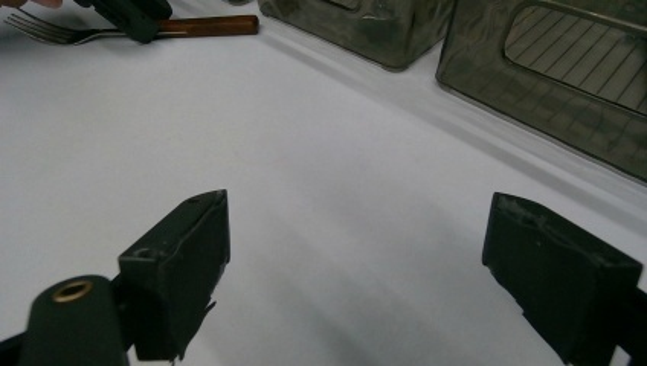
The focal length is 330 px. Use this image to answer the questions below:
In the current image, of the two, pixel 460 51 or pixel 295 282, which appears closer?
pixel 295 282

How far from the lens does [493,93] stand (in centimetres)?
18.5

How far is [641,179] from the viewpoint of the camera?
0.157 metres

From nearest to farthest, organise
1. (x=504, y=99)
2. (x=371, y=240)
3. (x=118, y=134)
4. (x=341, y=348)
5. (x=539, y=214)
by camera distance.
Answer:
1. (x=539, y=214)
2. (x=341, y=348)
3. (x=371, y=240)
4. (x=504, y=99)
5. (x=118, y=134)

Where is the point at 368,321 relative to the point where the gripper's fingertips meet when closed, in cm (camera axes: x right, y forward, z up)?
(0.8, 1.4, -4.6)

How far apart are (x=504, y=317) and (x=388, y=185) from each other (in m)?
0.074

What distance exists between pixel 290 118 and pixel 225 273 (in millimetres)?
100

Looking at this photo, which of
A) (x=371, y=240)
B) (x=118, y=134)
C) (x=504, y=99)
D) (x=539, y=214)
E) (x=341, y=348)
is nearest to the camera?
(x=539, y=214)

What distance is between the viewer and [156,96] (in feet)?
0.736

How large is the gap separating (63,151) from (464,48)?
0.793ft

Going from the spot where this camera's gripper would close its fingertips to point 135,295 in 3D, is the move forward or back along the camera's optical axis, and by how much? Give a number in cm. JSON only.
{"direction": "back", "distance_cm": 5.0}

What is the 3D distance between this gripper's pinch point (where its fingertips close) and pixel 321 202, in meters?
0.050

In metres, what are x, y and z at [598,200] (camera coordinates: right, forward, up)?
(0.128, 0.153, -0.008)

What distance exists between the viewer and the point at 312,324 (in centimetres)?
12.7

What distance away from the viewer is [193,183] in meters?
0.175

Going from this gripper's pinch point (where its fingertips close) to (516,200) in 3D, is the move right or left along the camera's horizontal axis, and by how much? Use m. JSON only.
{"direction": "right", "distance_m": 0.041}

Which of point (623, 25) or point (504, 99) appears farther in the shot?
point (504, 99)

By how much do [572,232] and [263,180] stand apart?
0.133 metres

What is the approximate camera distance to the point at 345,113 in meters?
0.199

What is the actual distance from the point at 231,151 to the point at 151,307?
0.132 meters

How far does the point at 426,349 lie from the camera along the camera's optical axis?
0.119 m

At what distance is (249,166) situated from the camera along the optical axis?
0.179m

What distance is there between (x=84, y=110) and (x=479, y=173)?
24.9 cm

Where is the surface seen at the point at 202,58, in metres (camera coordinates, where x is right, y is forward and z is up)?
(-0.091, 0.249, 0.094)

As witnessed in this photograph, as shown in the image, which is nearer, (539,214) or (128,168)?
(539,214)

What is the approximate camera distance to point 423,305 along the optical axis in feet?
0.420

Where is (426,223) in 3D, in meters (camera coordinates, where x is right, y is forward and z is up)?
(0.047, 0.150, -0.018)
